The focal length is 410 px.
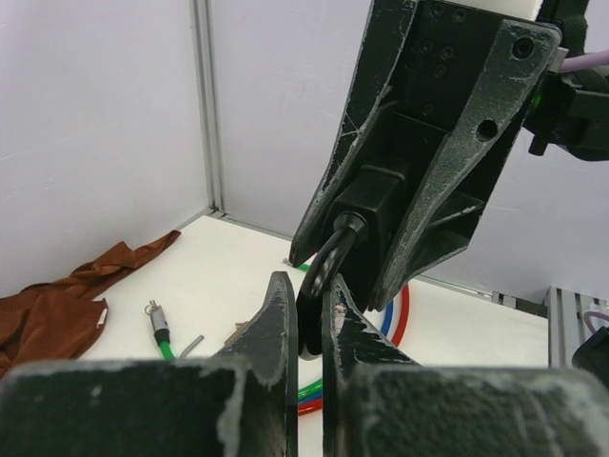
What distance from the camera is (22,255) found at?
61.5cm

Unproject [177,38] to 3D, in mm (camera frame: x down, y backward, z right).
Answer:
(-352, -770, -235)

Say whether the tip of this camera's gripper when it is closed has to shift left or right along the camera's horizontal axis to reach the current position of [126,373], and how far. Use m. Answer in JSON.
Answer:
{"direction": "left", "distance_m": 0.019}

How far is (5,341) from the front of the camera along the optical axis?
1.746ft

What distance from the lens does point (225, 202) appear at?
38.98 inches

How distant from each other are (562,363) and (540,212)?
9.59 inches

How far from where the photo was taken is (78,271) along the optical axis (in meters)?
0.672

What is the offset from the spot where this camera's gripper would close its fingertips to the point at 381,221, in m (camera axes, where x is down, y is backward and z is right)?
(-0.022, 0.005, 0.023)

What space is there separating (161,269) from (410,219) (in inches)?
25.94

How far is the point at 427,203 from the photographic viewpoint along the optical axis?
0.157m

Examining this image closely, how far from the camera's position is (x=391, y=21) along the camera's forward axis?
6.77 inches

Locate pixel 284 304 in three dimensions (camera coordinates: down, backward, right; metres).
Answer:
(0.020, -0.109, -0.005)

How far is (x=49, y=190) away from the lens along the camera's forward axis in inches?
24.69

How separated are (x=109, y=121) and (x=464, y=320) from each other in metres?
0.663

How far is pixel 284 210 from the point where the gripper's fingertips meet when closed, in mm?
774

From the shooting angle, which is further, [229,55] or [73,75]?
[229,55]

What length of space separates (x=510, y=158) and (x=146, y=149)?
0.641 meters

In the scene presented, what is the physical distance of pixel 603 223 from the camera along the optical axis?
63.7cm

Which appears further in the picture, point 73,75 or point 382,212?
point 73,75

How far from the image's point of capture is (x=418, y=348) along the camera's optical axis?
58.7cm

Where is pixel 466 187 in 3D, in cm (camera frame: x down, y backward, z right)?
(-1.9, -18.6, 7.5)

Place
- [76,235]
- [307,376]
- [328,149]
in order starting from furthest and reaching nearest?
1. [328,149]
2. [76,235]
3. [307,376]

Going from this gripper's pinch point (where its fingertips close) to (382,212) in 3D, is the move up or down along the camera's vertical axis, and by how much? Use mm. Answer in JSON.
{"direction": "up", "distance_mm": 25}

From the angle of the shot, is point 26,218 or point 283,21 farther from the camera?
point 283,21

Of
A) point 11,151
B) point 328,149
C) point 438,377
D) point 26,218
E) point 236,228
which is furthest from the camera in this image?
point 236,228

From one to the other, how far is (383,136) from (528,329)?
582 mm

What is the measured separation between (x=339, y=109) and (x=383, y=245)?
2.123 ft
